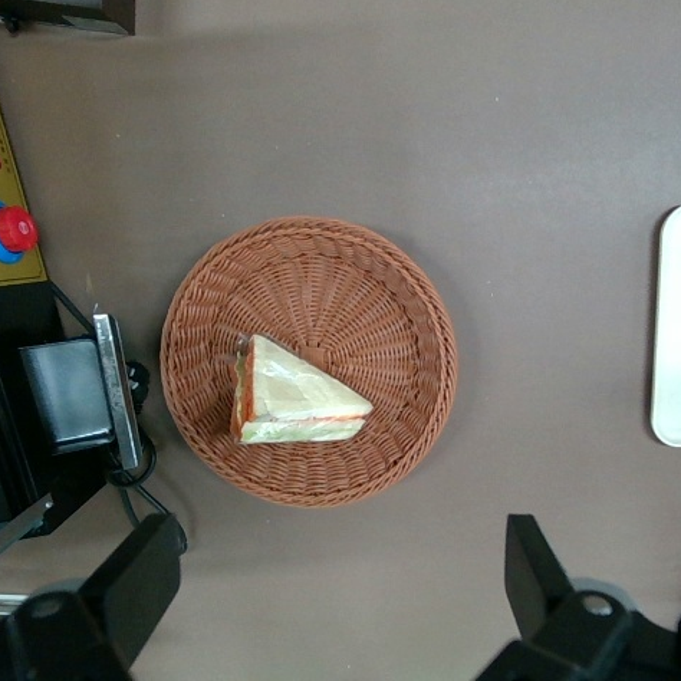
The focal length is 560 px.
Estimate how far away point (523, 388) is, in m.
0.611
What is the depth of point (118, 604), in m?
0.115
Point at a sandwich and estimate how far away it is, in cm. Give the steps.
Pixel: (288, 401)
Edges: (269, 441), (313, 367)
Apparent span = √((313 - 269)² + (441 - 367)²) = 86 px
Real span ≈ 8.5 cm
Distance from the camera = focal length · real span / apparent span = 560 · 8.5 / 86 = 55.3 cm
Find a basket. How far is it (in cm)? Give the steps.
Pixel: (322, 286)
Edges: (161, 362), (456, 362)
Apparent span = 456 - 161 = 295 px
Real span ≈ 28.9 cm
Distance from the camera = focal length · real span / apparent span = 560 · 28.9 / 295 = 54.9 cm
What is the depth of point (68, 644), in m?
0.092
